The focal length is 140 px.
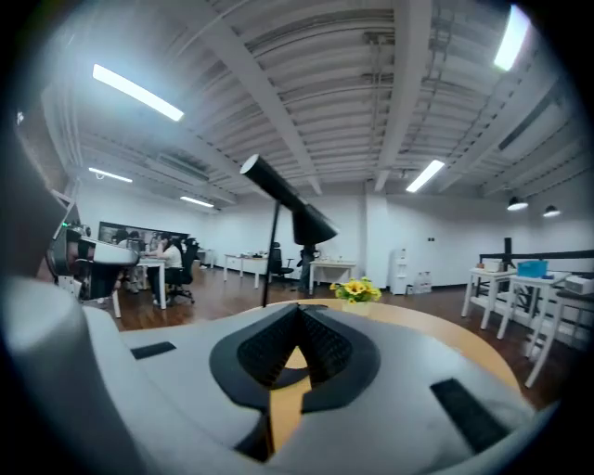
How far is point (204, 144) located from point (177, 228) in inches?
150.58

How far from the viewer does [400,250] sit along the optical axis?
2.876 meters

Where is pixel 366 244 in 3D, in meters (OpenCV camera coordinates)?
(1.825, 0.233, 3.506)

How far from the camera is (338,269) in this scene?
3.719 meters

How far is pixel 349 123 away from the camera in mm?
1729

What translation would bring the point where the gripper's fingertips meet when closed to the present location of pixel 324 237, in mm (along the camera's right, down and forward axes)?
(70, -48, 218)

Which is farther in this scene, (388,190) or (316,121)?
(388,190)

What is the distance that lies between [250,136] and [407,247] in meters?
4.352

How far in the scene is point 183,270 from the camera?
1837mm

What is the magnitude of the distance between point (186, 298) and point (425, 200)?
5.921 m

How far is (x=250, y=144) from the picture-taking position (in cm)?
228.4

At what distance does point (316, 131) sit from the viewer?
1.962 metres

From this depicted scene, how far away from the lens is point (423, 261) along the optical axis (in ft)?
9.550

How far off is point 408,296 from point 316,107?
3.981m

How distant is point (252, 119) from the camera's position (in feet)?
5.602

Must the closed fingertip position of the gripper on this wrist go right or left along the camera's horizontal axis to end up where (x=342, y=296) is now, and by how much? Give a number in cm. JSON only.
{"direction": "right", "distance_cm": 22.1}

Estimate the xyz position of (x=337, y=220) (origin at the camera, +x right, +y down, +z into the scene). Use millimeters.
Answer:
(1113, -428, 3813)

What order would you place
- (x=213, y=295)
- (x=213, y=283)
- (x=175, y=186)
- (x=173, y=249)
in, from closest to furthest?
(x=173, y=249) < (x=213, y=295) < (x=213, y=283) < (x=175, y=186)

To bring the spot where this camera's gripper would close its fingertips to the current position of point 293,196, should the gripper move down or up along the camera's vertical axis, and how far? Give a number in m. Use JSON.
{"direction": "up", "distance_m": 0.137}

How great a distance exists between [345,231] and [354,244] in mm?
418

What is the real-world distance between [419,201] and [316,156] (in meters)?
3.061

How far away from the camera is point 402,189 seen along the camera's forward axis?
3223 mm

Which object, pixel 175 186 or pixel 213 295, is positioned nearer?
pixel 213 295

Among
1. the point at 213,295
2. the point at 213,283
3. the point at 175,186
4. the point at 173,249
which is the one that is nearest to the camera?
the point at 173,249

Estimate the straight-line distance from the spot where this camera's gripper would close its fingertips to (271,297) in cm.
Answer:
284.0

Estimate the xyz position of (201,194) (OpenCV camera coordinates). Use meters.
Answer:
(-3.542, -1.535, 4.516)

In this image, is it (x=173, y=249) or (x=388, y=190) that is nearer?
(x=173, y=249)
